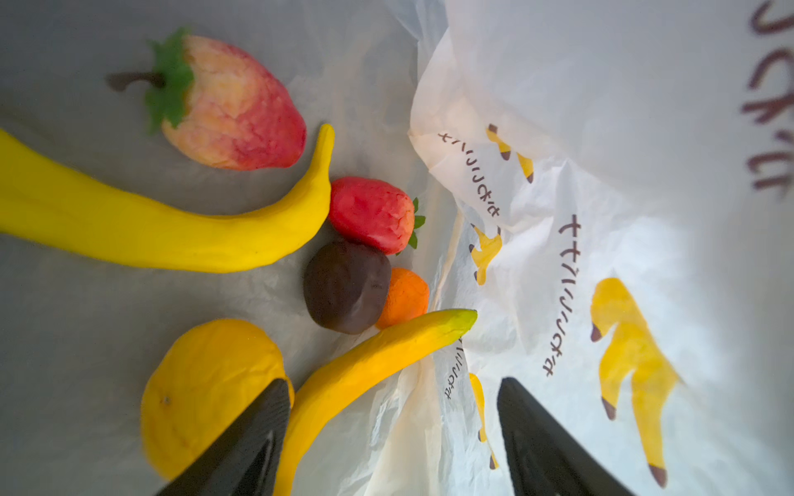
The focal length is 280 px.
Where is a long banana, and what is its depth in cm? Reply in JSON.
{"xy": [151, 227], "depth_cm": 11.0}
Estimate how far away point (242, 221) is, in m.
0.138
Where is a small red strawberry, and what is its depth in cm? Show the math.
Location: (370, 215)
Edge pixels: (358, 241), (382, 181)
Apparent size = sqrt((382 - 358)**2 + (241 - 181)**2) = 65 px
Real size ~ 4.5 cm
Distance = focal length * real size / apparent size = 280 * 4.5 / 65 = 19.4 cm
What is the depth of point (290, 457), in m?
0.165
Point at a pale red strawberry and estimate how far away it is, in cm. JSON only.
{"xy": [227, 107], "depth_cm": 11.9}
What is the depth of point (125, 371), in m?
0.132
